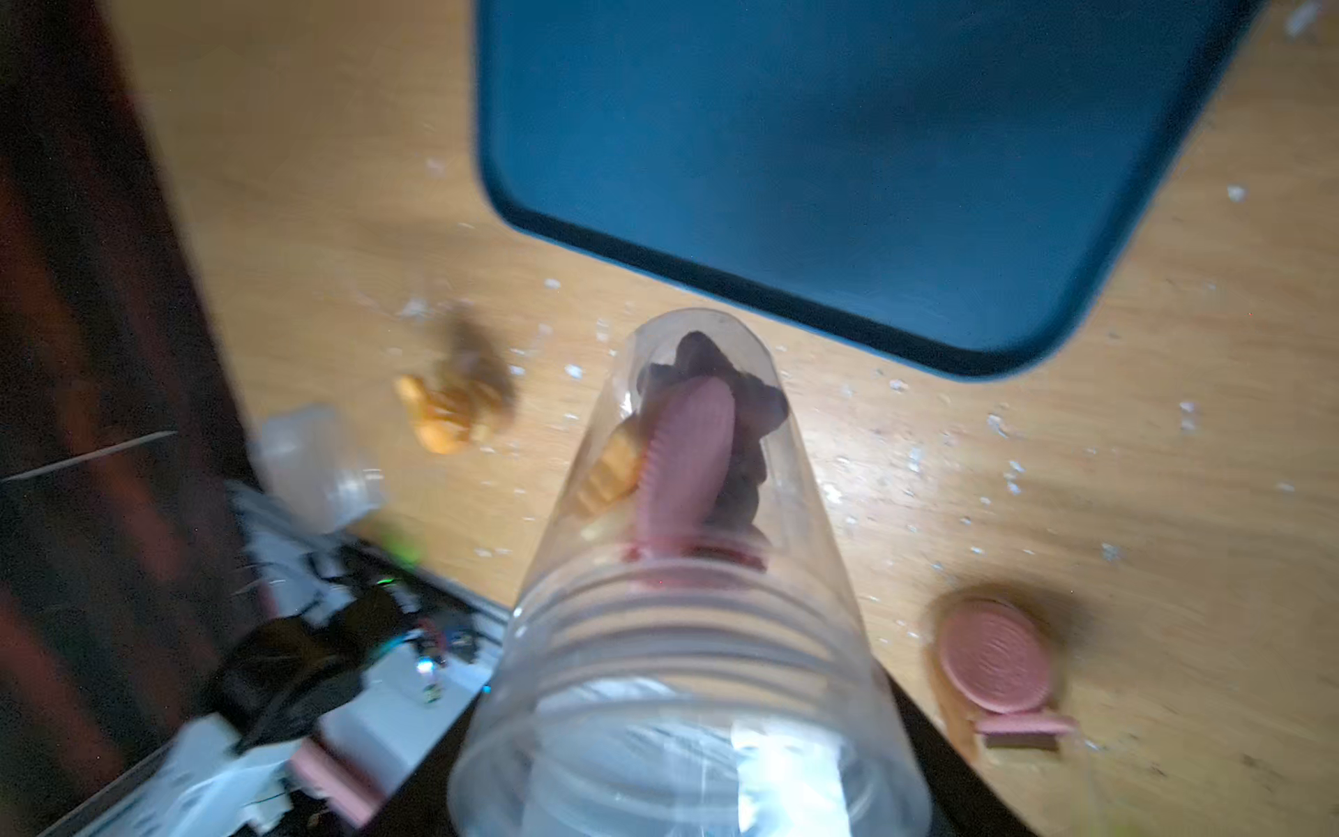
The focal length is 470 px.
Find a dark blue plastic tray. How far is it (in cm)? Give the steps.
Pixel: (886, 169)
Opposite edges: (486, 188), (1154, 188)
Apparent size = 1154 − 486 = 668 px
Real size ≈ 30.7 cm
Distance = focal length × real size / apparent size = 470 × 30.7 / 668 = 21.6 cm
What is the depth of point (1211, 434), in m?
0.18
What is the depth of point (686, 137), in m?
0.23
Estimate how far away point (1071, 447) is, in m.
0.20
